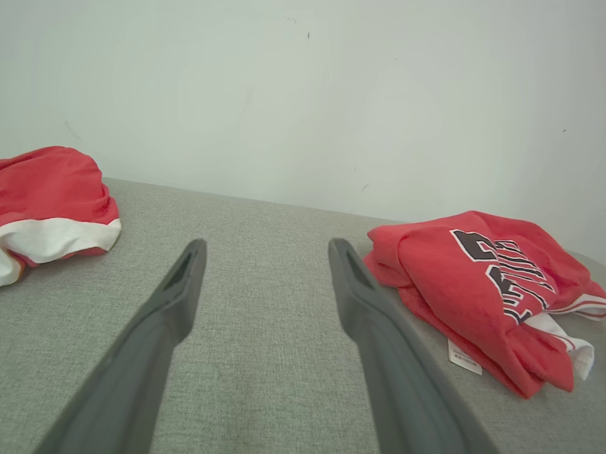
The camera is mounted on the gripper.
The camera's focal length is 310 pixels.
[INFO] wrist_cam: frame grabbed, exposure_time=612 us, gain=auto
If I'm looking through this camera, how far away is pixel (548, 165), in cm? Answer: 67.1 cm
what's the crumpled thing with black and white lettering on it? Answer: a red jersey or shirt
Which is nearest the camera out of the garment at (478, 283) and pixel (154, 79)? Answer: The garment at (478, 283)
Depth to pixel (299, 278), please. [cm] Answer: 27.7 cm
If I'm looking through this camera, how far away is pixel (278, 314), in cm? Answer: 23.4 cm
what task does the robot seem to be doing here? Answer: It looks like it's getting ready to pick up or fold clothes, though nothing is gripped yet.
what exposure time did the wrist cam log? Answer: The log shows an exposure time of 612 us.
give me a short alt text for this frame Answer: Gripper over a grey surface with crumpled fabric
